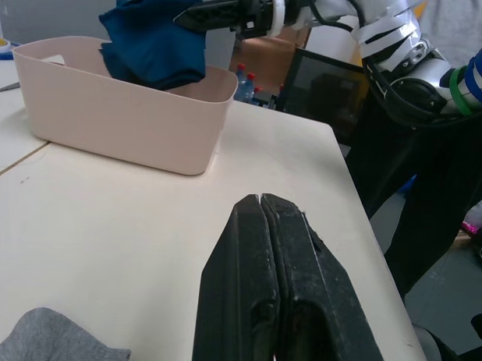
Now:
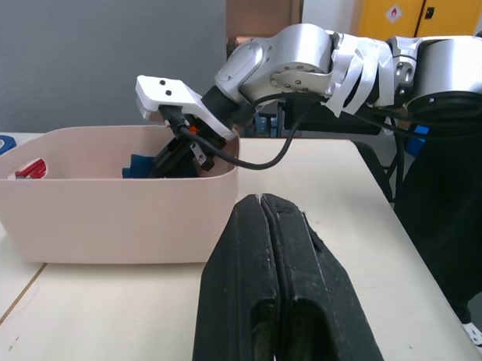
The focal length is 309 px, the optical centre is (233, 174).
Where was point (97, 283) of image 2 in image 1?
[97, 161]
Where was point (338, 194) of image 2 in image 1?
[310, 155]
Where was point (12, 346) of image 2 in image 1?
[22, 182]
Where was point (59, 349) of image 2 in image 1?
[62, 192]
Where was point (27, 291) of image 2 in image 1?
[36, 153]
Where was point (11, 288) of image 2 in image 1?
[21, 148]
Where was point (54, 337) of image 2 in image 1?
[58, 185]
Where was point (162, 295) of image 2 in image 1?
[151, 180]
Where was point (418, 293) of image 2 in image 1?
[354, 225]
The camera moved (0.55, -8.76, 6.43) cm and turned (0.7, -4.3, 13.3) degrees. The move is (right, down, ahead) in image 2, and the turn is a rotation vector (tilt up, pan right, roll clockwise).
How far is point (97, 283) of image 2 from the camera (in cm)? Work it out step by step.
Match in image 1: (97, 161)
Lens distortion: small
Without the rotation = (97, 161) rotated by (-0.7, 4.3, -13.3) degrees = (125, 193)
Disparity in y = 193 − 283 = -90 px
Pixels from centre = 193 − 174 = 19 px
Depth = (focal length × move down − pixels from centre × move ahead) / disparity = (309 × (-8.76) − 19 × 6.43) / (-90) = (-2706.84 − 122.17) / (-90) = -2829.01 / (-90) = 31.4 cm
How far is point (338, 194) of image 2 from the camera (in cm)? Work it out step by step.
Match in image 1: (310, 155)
Lens distortion: small
Without the rotation = (310, 155) rotated by (-0.7, 4.3, -13.3) degrees = (329, 138)
Disparity in y = 138 − 194 = -56 px
Pixels from centre = 138 − 174 = -36 px
Depth = (focal length × move down − pixels from centre × move ahead) / disparity = (309 × (-8.76) − (-36) × 6.43) / (-56) = (-2706.84 − (-231.48)) / (-56) = -2475.36 / (-56) = 44.2 cm
